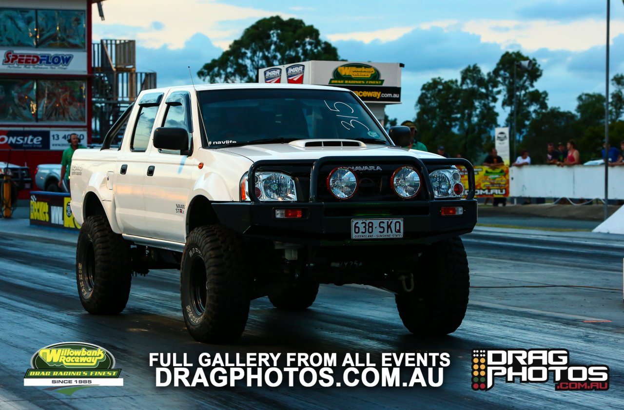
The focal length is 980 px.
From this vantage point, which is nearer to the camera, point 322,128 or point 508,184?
point 322,128

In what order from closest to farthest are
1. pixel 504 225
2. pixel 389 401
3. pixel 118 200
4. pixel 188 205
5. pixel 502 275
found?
pixel 389 401 < pixel 188 205 < pixel 118 200 < pixel 502 275 < pixel 504 225

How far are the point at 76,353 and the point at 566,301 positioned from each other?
5651 millimetres

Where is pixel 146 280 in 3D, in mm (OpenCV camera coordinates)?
(-2123, 967, 12516)

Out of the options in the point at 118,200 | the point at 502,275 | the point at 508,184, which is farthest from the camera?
the point at 508,184

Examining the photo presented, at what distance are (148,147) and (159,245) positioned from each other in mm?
920

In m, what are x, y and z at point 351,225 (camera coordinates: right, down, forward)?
(0.28, 0.15, 6.92)

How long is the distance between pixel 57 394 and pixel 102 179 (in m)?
3.92

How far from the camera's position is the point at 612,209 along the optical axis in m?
26.2

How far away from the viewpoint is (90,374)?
21.2 ft

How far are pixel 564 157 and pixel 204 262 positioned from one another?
2483 cm

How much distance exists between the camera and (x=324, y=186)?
699 centimetres

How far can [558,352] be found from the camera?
7.10m

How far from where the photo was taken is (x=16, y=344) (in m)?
7.47

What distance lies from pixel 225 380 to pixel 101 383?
2.58ft

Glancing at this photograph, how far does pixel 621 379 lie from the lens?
632 centimetres

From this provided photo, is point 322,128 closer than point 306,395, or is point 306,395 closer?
point 306,395

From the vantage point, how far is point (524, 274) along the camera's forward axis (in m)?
13.3

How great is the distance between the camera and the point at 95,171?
977cm

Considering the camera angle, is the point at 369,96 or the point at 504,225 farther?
the point at 369,96

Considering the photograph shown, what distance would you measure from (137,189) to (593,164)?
22042 millimetres

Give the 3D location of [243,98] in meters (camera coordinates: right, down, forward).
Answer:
(-0.59, -0.91, 8.36)

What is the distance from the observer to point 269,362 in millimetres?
6840
